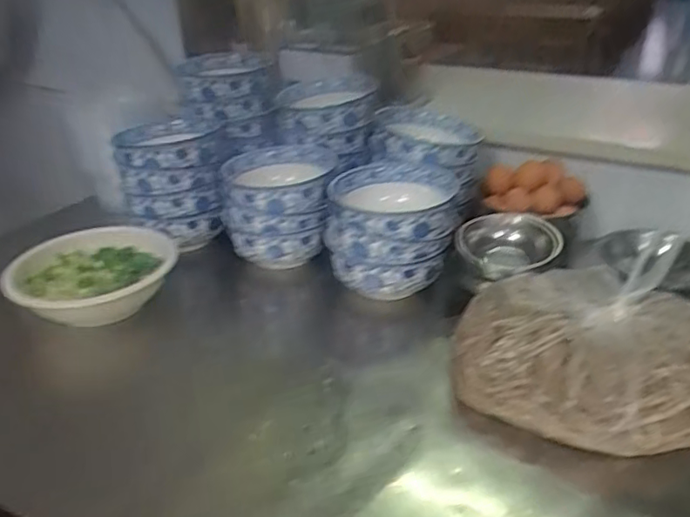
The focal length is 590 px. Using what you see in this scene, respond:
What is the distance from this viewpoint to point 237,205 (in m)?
0.797

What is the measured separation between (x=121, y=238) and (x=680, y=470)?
0.752 metres

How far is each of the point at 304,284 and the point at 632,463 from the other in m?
0.468

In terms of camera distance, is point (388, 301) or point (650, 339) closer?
point (650, 339)

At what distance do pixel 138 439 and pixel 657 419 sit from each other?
1.668ft

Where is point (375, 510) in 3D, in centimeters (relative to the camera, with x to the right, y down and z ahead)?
(2.7, 22.5, 53.0)

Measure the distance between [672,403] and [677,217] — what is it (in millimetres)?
404

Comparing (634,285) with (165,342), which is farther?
(165,342)

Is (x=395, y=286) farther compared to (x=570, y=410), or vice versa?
(x=395, y=286)

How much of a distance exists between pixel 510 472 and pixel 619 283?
234 millimetres

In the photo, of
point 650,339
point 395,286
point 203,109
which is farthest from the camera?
point 203,109

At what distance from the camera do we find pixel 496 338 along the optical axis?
0.623 metres

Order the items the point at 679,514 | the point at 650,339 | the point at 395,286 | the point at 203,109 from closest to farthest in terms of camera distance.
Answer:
the point at 679,514, the point at 650,339, the point at 395,286, the point at 203,109

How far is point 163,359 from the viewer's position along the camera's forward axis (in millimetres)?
793

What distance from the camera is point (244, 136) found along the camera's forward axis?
96.2 centimetres

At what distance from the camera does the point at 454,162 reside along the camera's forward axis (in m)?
0.865

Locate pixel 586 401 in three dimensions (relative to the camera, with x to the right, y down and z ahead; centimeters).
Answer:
(23.1, 13.7, 56.8)

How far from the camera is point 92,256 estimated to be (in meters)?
0.845

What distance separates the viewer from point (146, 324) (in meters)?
0.786

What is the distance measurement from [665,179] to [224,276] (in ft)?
2.144

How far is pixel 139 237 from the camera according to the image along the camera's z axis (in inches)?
34.36

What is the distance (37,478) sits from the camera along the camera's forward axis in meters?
0.561

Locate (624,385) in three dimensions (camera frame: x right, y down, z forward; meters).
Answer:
(0.267, 0.121, 0.569)
